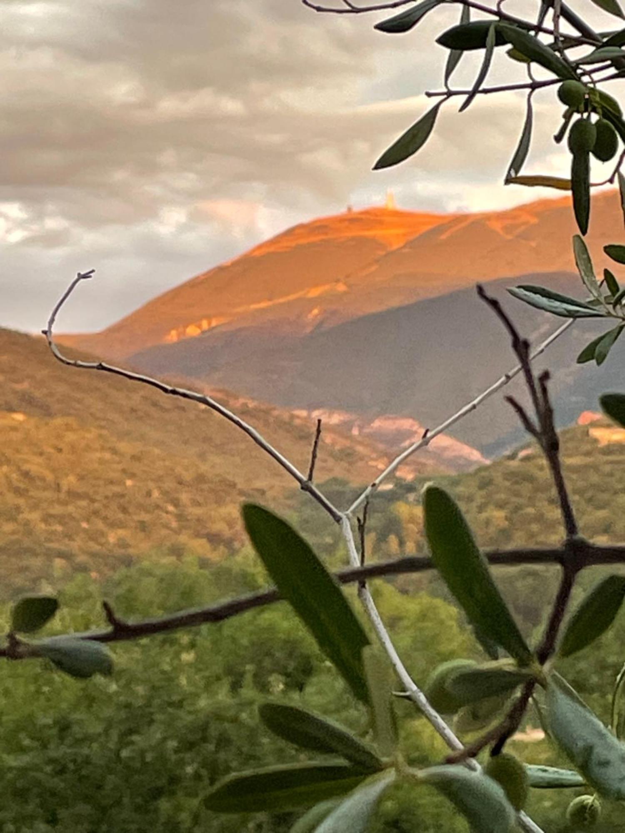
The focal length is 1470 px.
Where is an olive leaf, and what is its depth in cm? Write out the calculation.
Position in the image: (311, 593)
Edge pixels: (251, 503), (367, 701)
Size in pixels = sqrt((367 - 251)^2 + (701 - 503)^2) = 229 px
Physical size: about 6.2 cm
Distance from the camera = focal length * physical size / size in pixels = 1470 * 6.2 / 229 = 39.8 cm
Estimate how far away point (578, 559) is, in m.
0.436
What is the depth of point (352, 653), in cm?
40.2
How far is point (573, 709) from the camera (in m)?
0.402
